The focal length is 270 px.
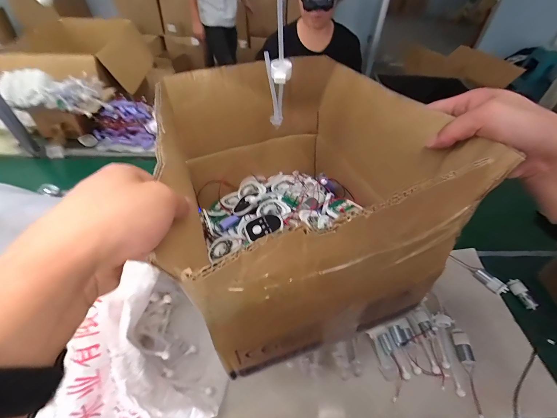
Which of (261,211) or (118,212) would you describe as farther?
(261,211)

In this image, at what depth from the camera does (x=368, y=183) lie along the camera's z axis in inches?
17.35

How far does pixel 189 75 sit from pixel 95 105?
0.829m

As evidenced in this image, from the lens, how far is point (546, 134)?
0.234 m

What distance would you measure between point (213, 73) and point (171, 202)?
1.042 feet

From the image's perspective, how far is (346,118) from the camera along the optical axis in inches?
16.59

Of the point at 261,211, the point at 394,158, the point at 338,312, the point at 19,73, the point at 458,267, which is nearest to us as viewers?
the point at 338,312

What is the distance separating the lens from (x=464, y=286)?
0.616m

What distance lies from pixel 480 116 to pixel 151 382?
0.524 metres

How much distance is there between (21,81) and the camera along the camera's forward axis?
1038 millimetres

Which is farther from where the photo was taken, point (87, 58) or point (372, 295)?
point (87, 58)

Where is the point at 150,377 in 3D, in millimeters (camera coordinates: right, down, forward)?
(-189, 247, 397)

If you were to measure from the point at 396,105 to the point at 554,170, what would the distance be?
0.529ft

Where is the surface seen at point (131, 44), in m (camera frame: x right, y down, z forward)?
(-1.083, -1.213, 1.998)

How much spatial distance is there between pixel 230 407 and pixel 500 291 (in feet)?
2.021

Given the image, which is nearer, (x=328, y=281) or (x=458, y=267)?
(x=328, y=281)

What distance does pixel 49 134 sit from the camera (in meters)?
1.008

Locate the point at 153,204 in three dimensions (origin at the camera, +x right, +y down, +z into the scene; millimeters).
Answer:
(-77, -3, 166)

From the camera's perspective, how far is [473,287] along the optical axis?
616 mm

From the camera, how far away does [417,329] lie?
0.536m

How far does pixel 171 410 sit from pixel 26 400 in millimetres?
349

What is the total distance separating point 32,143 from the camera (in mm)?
977

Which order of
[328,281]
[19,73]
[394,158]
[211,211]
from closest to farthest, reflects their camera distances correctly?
[328,281], [394,158], [211,211], [19,73]
